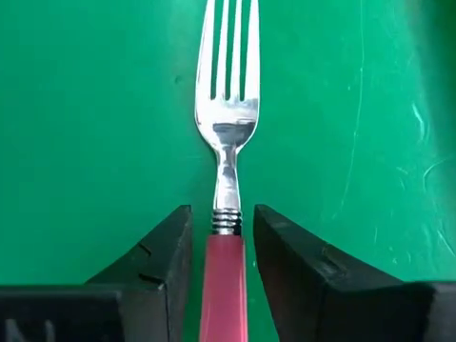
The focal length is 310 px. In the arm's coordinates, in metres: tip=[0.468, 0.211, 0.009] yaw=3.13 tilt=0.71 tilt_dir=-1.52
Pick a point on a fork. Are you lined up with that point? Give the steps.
Fork: pixel (222, 142)
Going straight down, the gripper lands at: (230, 223)
Gap right in the image ≈ -0.002 m
Gap up in the image ≈ 0.031 m
Image right, in the arm's axes = (cos(yaw), sin(yaw)) = (cos(3.13), sin(3.13)) = (-1.000, 0.012)
Image up, in the arm's axes = (-sin(yaw), cos(yaw)) = (-0.012, -1.000)
Move = gap right × image right + gap up × image up = -0.002 × (-1.000, 0.012) + 0.031 × (-0.012, -1.000) = (0.002, -0.031) m
New position = tip + move = (0.468, 0.211) + (0.002, -0.031) = (0.470, 0.180) m
Distance to move = √(0.002² + (-0.031)²) = 0.031 m
Lined up (within 0.02 m)? 0.031 ≥ 0.02, so no
